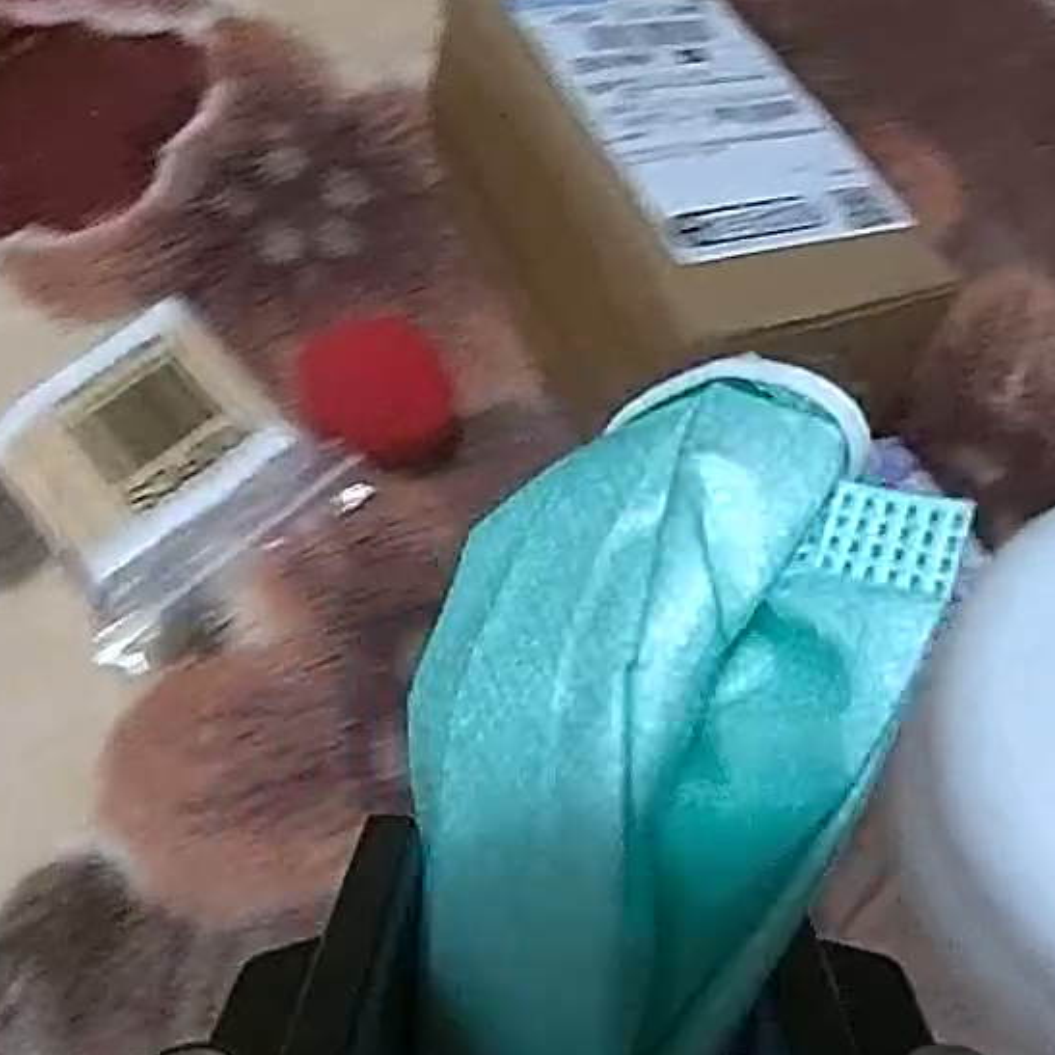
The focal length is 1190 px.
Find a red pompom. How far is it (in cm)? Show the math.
Location: (377, 392)
Edges: (361, 317), (386, 469)
Span in the image = sqrt((386 - 361)^2 + (469 - 317)^2) = 154 px
Physical span: about 4.2 cm
Depth = focal length * physical span / span in the image = 1190 * 4.2 / 154 = 32.5 cm
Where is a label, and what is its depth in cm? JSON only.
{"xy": [151, 469], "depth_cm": 30.0}
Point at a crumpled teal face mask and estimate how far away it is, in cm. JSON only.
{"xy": [652, 720], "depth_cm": 9.1}
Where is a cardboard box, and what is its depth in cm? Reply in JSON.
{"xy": [691, 161], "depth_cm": 31.2}
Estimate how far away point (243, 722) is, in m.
0.29
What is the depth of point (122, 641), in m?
0.30
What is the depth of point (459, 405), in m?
0.35
